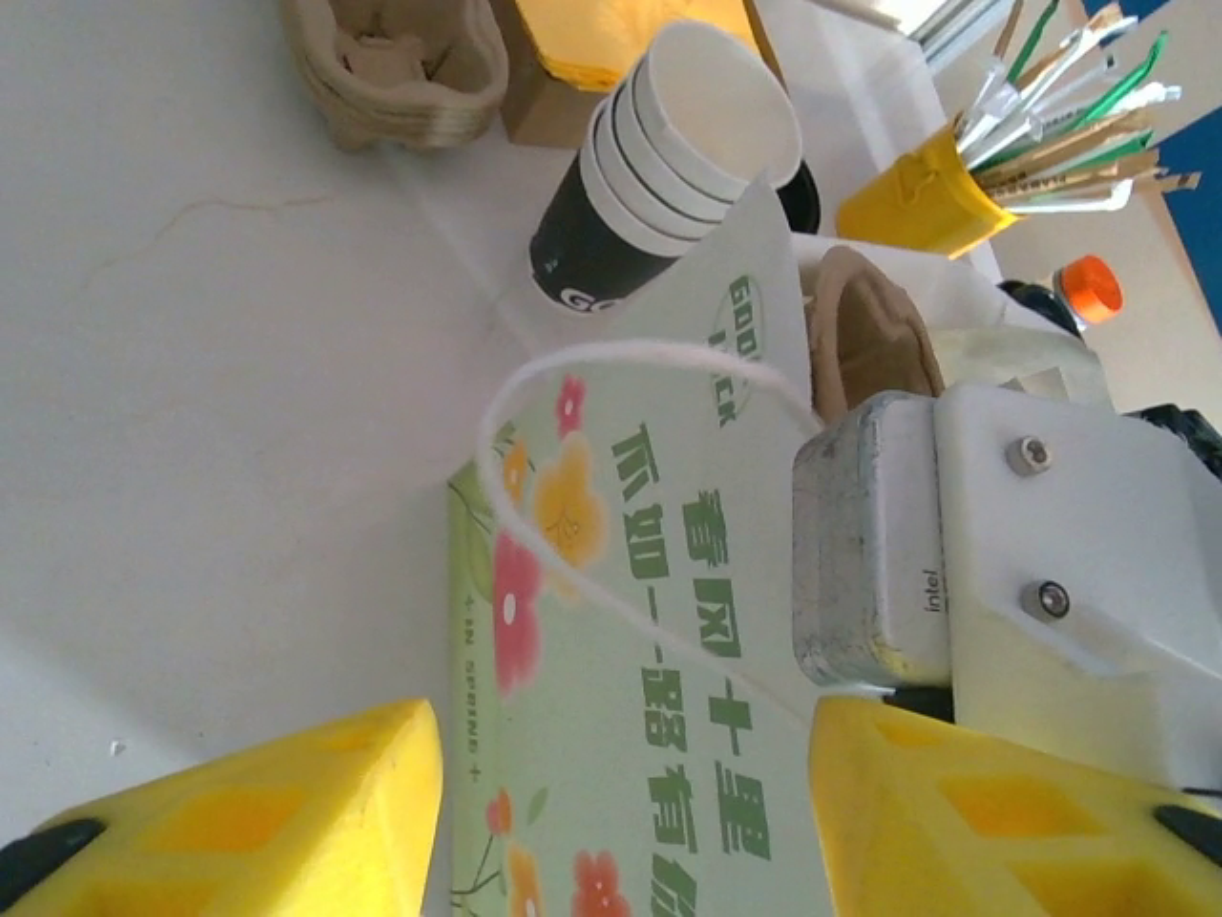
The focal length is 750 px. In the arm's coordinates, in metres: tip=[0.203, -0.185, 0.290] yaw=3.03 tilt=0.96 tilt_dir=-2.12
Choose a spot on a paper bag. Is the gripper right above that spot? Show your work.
Paper bag: at (621, 778)
Spot straight below the gripper: (285, 756)
Error right in the image ~ 0.068 m
Error up in the image ~ -0.007 m
Image right, in the arm's axes = (cos(yaw), sin(yaw)) = (cos(3.03), sin(3.03)) = (-0.994, 0.111)
Image up, in the arm's axes = (-sin(yaw), cos(yaw)) = (-0.111, -0.994)
Move = error right * image right + error up * image up = 0.068 * (-0.994, 0.111) + (-0.007) * (-0.111, -0.994) = (-0.067, 0.015) m
Goal = tip + move = (0.203, -0.185) + (-0.067, 0.015) = (0.136, -0.170) m
Length of the move = sqrt((-0.067)**2 + 0.015**2) = 0.069 m
Lined up (within 0.02 m)? 0.069 >= 0.02, so no
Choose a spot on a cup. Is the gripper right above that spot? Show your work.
Cup: at (715, 113)
Spot straight below the gripper: (285, 756)
Error right in the image ~ 0.114 m
Error up in the image ~ 0.262 m
Image right, in the arm's axes = (cos(yaw), sin(yaw)) = (cos(3.03), sin(3.03)) = (-0.994, 0.111)
Image up, in the arm's axes = (-sin(yaw), cos(yaw)) = (-0.111, -0.994)
Move = error right * image right + error up * image up = 0.114 * (-0.994, 0.111) + 0.262 * (-0.111, -0.994) = (-0.142, -0.248) m
Goal = tip + move = (0.203, -0.185) + (-0.142, -0.248) = (0.061, -0.433) m
Length of the move = sqrt((-0.142)**2 + (-0.248)**2) = 0.286 m
Lined up (within 0.02 m)? 0.286 >= 0.02, so no
